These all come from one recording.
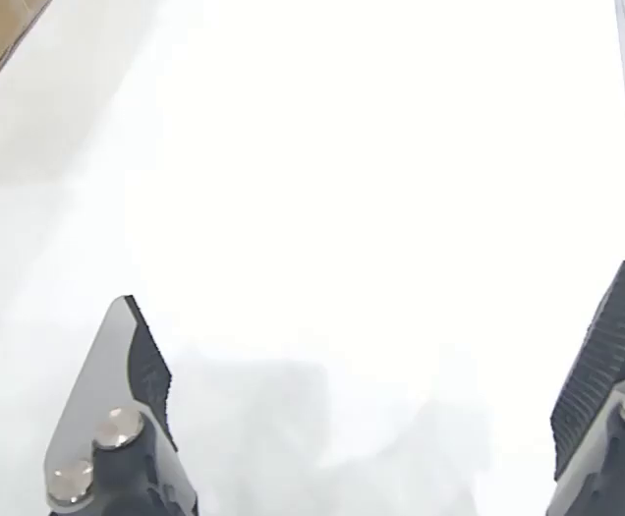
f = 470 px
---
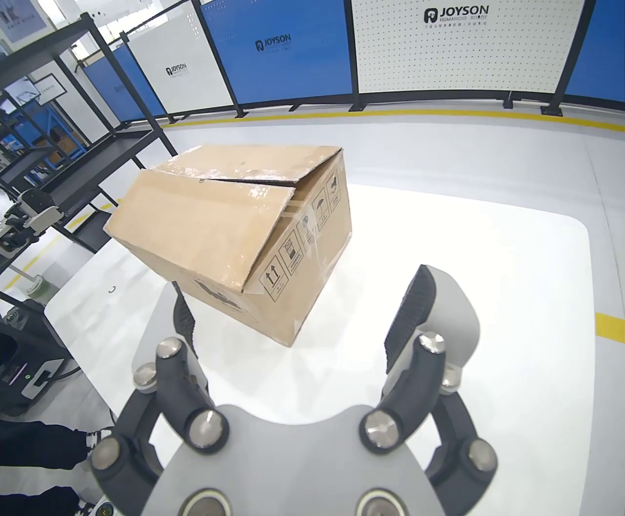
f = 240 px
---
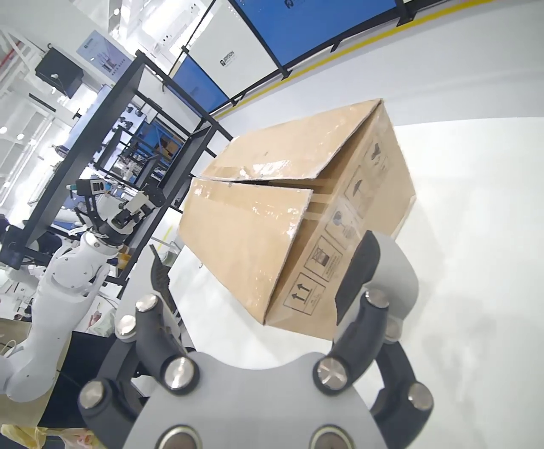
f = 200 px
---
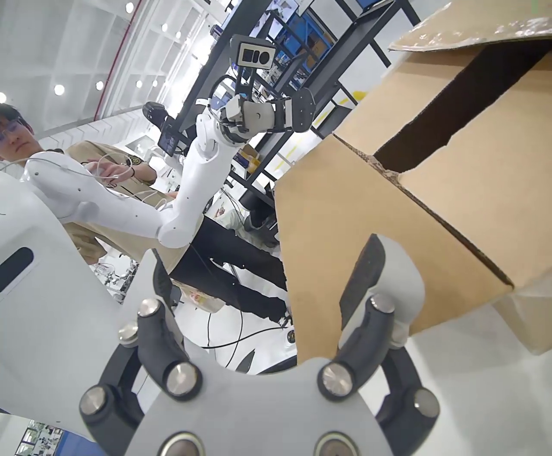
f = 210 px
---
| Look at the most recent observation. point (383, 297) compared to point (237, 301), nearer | Point (383, 297) |
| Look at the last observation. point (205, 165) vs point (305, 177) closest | Point (305, 177) |
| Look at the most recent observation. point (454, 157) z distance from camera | 0.143 m |
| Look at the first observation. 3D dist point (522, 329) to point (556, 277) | 0.033 m |
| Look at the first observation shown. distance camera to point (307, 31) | 0.281 m |
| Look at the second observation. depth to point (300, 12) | 1.859 m |
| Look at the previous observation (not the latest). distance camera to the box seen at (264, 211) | 0.210 m |
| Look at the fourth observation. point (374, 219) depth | 0.175 m |
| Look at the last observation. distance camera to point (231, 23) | 0.592 m |
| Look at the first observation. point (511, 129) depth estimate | 0.252 m |
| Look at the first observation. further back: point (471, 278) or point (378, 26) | Point (378, 26) |
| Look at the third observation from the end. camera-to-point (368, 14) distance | 1.677 m |
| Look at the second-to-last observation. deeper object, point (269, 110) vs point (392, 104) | Point (269, 110) |
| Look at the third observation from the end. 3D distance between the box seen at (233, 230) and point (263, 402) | 0.222 m |
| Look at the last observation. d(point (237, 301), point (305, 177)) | 0.960 m |
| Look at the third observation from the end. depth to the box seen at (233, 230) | 0.254 m |
